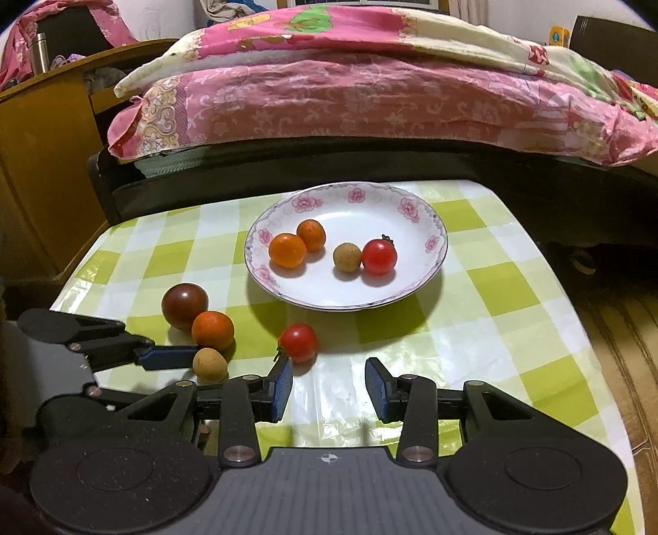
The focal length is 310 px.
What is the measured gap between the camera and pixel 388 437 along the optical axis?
173 millimetres

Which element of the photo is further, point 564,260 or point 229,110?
point 564,260

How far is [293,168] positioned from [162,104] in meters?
0.213

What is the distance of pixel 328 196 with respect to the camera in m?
0.325

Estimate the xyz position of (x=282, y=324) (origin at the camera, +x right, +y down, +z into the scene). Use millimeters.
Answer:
(-40, 28, 244)

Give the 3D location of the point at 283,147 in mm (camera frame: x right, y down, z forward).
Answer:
(-60, -178, 348)

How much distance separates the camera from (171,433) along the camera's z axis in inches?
2.27

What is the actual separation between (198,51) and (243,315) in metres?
0.371

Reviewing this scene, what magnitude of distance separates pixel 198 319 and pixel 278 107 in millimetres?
259

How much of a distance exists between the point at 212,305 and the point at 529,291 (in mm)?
287

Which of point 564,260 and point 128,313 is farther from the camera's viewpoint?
point 564,260

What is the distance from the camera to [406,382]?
97 mm

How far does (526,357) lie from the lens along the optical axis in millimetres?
193

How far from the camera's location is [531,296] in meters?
0.230

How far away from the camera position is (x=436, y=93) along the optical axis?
296 mm

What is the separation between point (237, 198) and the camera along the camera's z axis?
363 millimetres

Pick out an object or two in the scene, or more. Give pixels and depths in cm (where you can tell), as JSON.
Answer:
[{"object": "tan longan", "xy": [210, 364], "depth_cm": 19.6}, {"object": "dark tomato", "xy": [184, 305], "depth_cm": 22.1}, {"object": "wooden cabinet", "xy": [36, 164]}, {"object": "wooden floor", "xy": [629, 329]}, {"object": "pink floral quilt", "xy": [370, 94], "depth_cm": 30.2}, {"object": "white flowered plate", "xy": [436, 263], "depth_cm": 22.7}]

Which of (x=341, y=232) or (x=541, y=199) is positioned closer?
(x=341, y=232)
